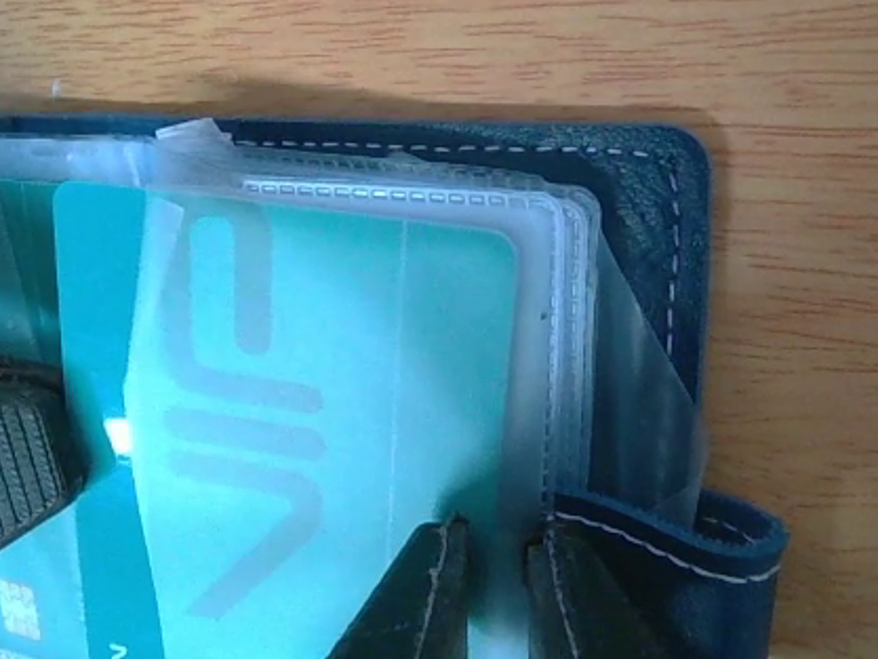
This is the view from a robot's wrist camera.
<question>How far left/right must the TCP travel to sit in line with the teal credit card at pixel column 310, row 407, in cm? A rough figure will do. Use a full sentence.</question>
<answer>The sideways correction needed to align the end effector with the teal credit card at pixel column 310, row 407 is 2 cm to the left.</answer>
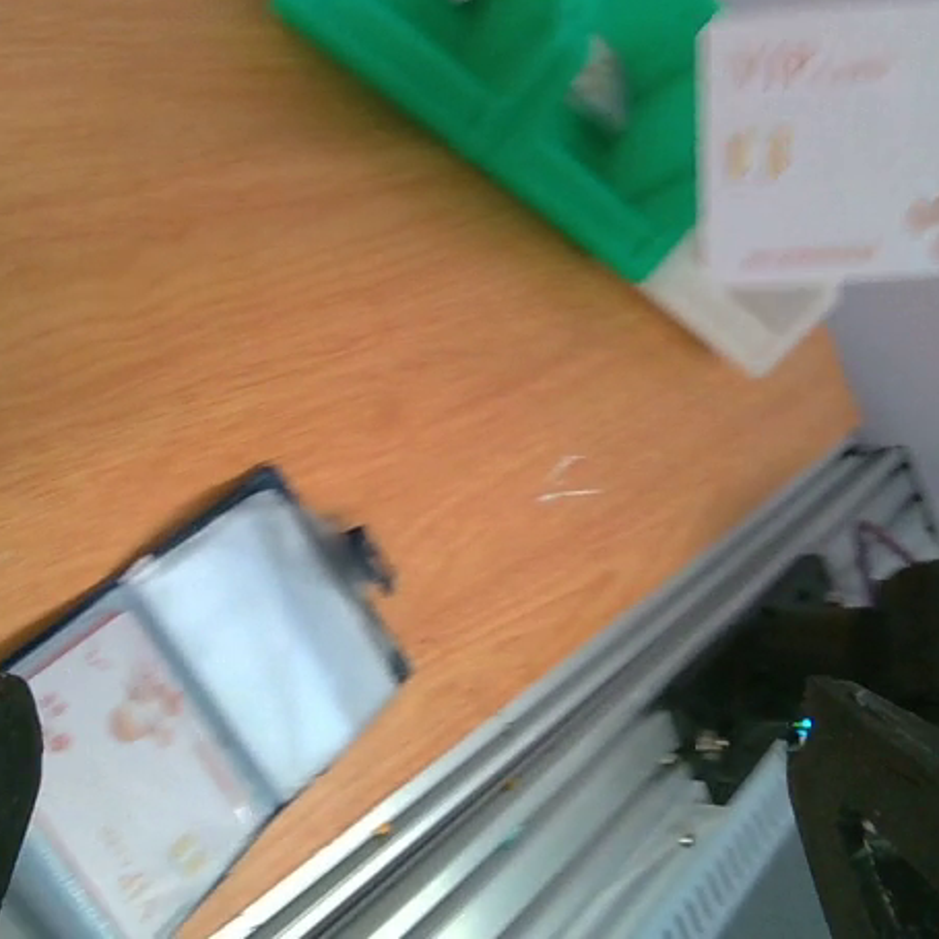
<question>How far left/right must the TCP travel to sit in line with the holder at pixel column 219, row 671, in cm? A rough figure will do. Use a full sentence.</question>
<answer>The sideways correction needed to align the end effector with the holder at pixel column 219, row 671 is 7 cm to the left.</answer>
